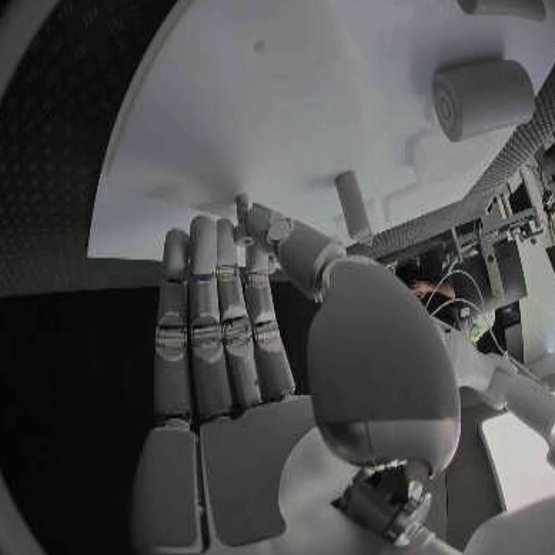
> Tell me the distance from the camera to the surface at x=290, y=206.
about 0.164 meters
> What's the range from the camera to the small peg at x=350, y=206?
about 0.117 meters
> How far away does the surface at x=254, y=157 sit from the point where this was shot?
about 0.103 meters
> Could you figure out which of the surface at x=308, y=217 and the surface at x=404, y=213 is farther away?
the surface at x=404, y=213
> At what distance from the camera does the surface at x=408, y=233 appear?
about 0.406 meters
> From the camera's viewpoint, is the surface at x=331, y=79 closer in than the surface at x=445, y=263? Write 1 for yes and 0 for no.
1
> The surface at x=290, y=206 and the small peg at x=350, y=206: distance?
about 0.061 meters
